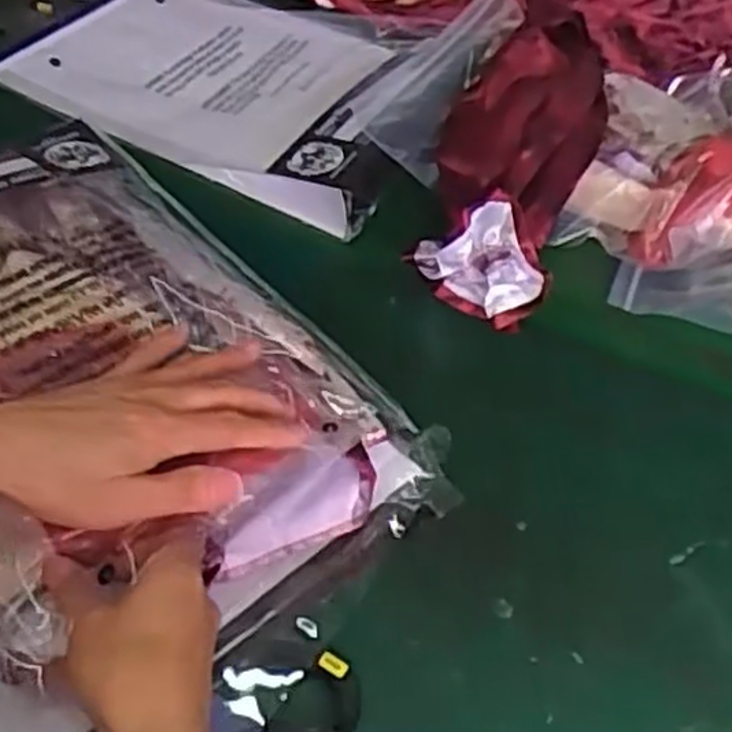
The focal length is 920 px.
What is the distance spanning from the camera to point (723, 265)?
761mm

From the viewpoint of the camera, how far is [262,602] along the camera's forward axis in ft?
1.756

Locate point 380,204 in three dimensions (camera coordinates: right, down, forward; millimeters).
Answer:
(12, -136, 774)

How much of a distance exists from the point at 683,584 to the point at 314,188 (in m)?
0.408

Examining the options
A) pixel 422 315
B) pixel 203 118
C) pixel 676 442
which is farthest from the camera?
pixel 203 118

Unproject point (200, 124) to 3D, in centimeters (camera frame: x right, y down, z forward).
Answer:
(-15.5, -22.7, 85.8)

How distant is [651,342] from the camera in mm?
721

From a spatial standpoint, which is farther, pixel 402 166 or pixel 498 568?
pixel 402 166

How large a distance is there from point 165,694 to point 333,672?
134mm

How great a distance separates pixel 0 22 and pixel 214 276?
46.4 centimetres

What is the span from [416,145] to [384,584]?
0.415 metres

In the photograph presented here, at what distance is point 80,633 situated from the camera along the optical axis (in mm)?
438

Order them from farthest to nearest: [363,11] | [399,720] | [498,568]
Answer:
[363,11] → [498,568] → [399,720]

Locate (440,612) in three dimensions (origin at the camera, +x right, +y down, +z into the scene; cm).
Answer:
(4.5, 14.7, 55.3)

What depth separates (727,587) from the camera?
579 millimetres

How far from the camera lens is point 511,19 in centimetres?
90.1

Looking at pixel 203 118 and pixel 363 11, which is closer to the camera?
pixel 203 118

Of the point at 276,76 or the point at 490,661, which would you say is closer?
the point at 490,661

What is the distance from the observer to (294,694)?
0.507m

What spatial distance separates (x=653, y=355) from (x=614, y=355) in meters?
0.029

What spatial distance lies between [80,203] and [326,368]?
220mm

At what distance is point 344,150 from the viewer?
30.76 inches

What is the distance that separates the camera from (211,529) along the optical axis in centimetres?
52.6
